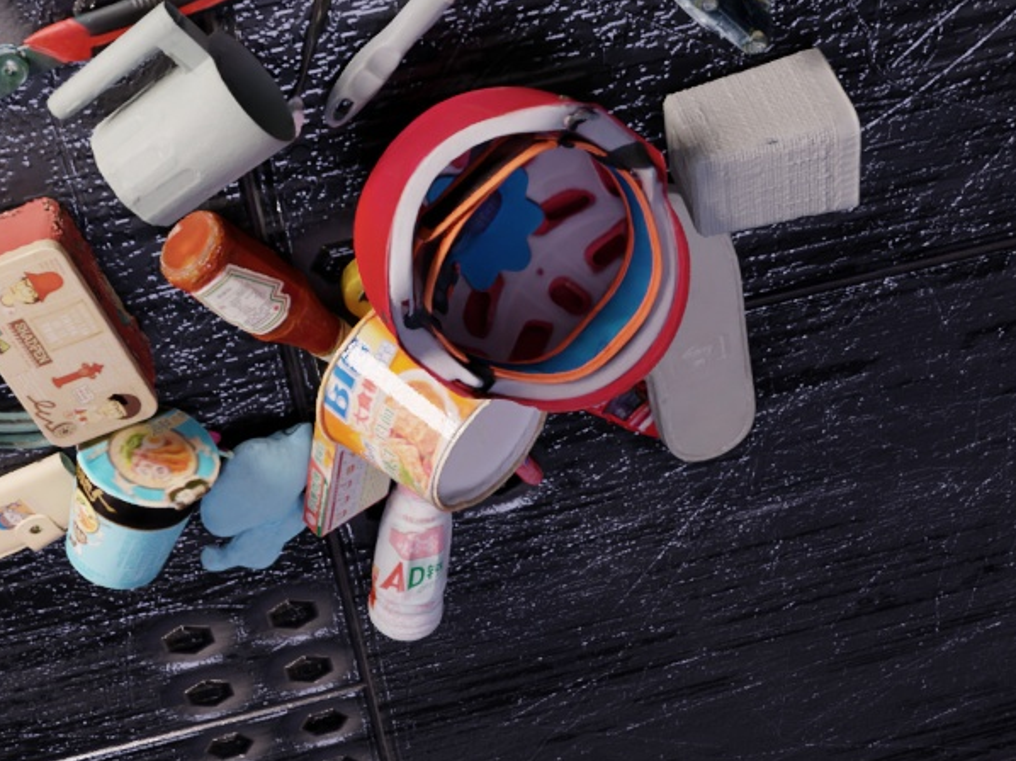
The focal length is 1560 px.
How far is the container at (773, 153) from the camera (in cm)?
109.1
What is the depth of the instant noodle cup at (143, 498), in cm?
119.9
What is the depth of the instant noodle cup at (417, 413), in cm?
114.7
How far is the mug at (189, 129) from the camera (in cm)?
96.9
